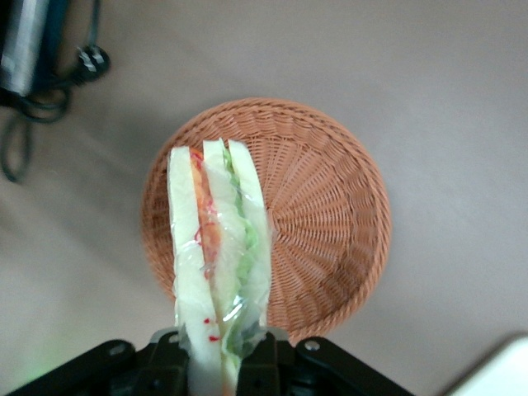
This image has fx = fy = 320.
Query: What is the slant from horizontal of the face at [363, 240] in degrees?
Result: 61
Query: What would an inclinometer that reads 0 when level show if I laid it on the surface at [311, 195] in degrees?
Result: 3
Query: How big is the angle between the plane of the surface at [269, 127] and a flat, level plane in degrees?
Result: 57
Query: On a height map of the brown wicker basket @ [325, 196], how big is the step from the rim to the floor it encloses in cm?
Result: 4.1
